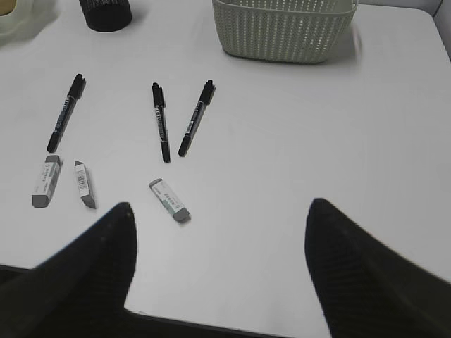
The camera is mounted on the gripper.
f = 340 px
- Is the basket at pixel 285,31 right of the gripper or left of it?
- right
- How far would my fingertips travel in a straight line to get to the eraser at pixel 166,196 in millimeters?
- 256 mm
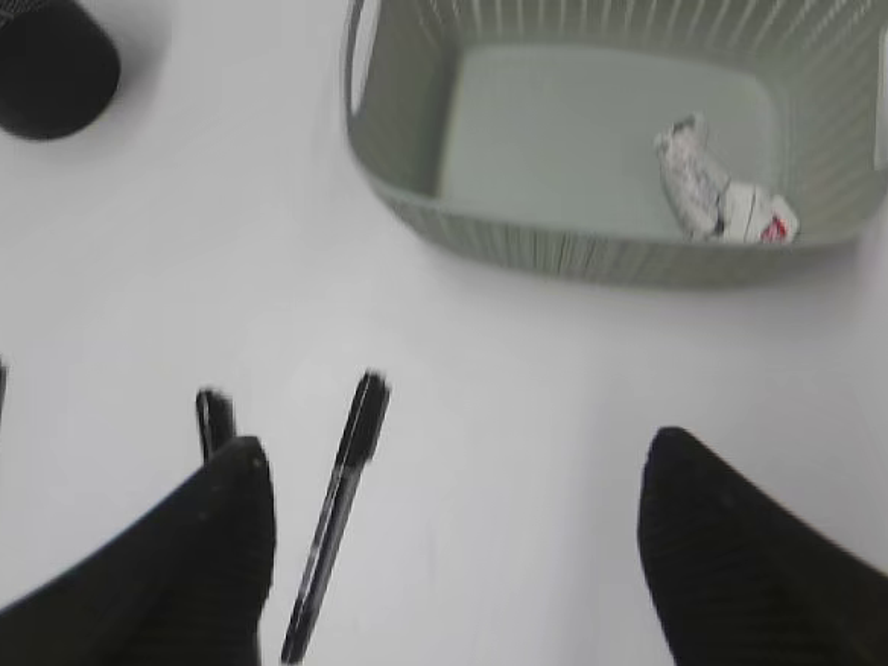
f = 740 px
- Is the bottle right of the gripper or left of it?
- left
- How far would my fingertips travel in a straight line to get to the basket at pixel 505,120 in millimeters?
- 278 mm
